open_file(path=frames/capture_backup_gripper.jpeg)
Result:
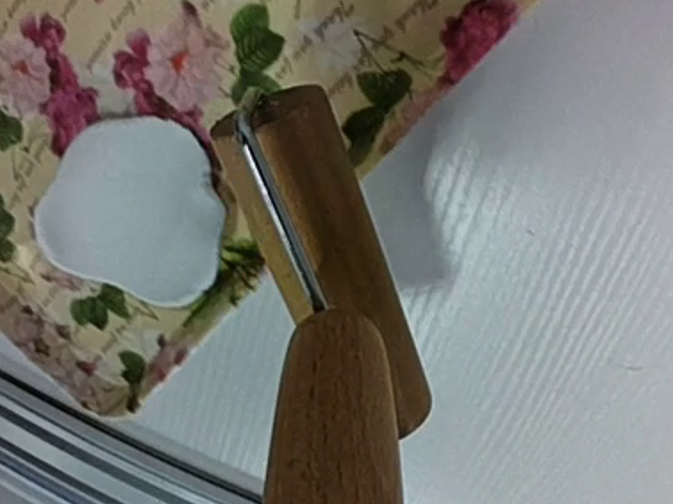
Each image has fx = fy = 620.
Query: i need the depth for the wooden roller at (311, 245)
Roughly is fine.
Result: Approx. 14 cm.
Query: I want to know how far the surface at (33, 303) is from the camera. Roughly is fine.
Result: Approx. 27 cm.
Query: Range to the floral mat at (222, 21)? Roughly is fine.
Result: Approx. 19 cm.
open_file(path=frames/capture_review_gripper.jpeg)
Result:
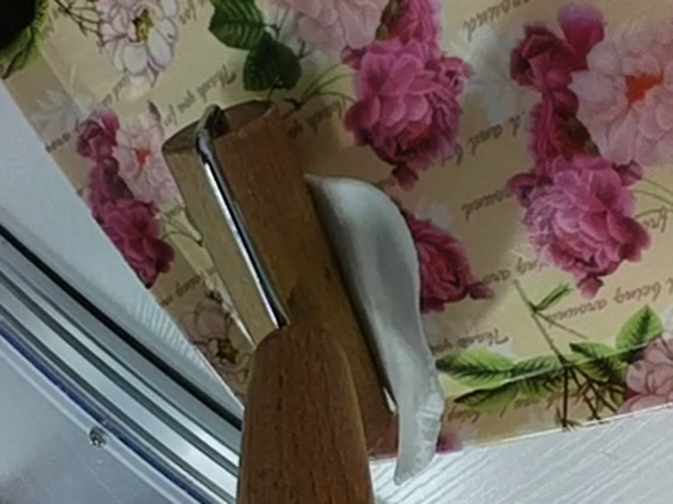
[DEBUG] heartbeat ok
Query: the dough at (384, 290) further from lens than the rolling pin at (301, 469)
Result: Yes.
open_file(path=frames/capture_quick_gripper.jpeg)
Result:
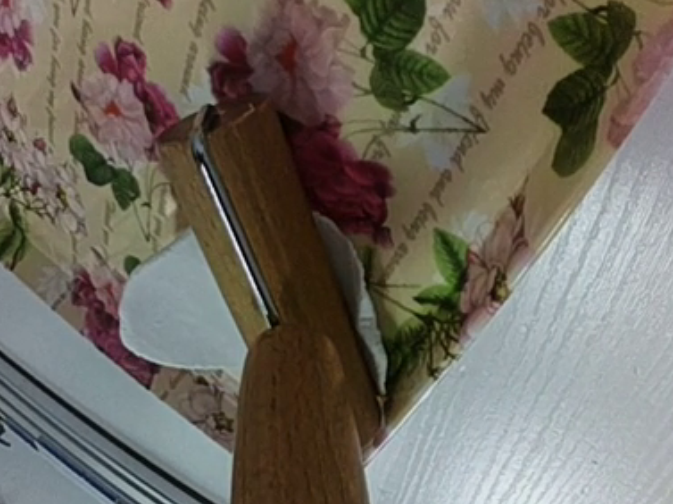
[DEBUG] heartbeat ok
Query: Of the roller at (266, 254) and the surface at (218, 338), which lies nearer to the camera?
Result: The roller at (266, 254).
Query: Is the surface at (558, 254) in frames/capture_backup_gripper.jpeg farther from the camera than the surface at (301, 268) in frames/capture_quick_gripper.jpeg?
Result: Yes.
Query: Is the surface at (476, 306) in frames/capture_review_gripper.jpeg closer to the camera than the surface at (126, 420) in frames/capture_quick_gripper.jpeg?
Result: Yes.
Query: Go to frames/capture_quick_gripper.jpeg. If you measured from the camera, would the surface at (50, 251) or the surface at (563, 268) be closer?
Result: The surface at (563, 268).
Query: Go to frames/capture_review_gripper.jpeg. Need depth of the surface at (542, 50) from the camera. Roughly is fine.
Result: Approx. 11 cm.
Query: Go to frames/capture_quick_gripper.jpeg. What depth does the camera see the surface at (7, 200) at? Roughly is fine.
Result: Approx. 23 cm.
